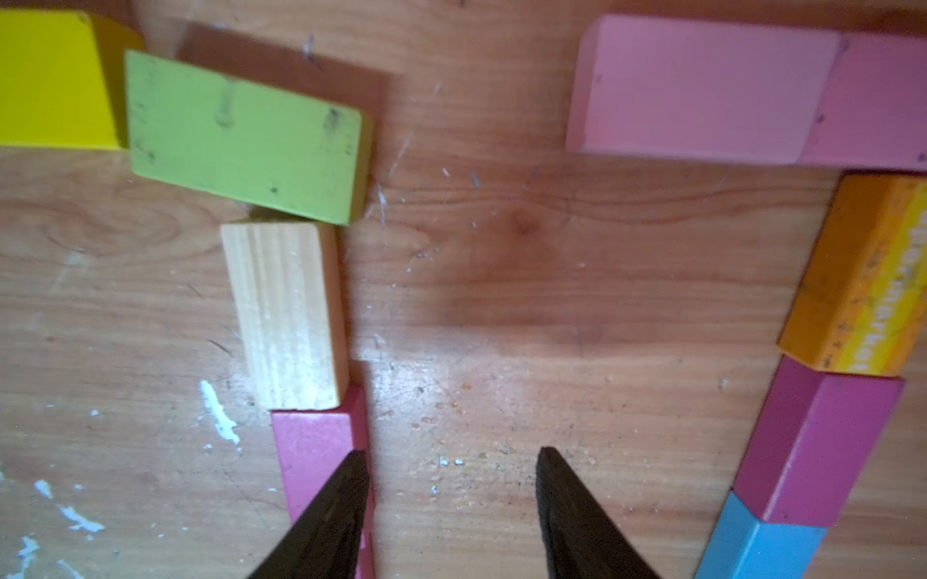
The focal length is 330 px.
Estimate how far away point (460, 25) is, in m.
0.09
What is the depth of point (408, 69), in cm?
9.6
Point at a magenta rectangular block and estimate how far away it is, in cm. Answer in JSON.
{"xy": [687, 89], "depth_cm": 8.4}
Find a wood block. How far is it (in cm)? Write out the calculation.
Location: (281, 258)
Edges: (277, 222), (294, 409)
Size in pixels = √((294 − 277)² + (409 − 222)²) = 188 px
Actual size ≈ 6.0 cm
Depth = focal length × actual size / size in pixels = 330 × 6.0 / 188 = 10.5 cm
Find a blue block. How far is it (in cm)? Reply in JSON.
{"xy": [754, 549], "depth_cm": 12.8}
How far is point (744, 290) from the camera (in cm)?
11.3
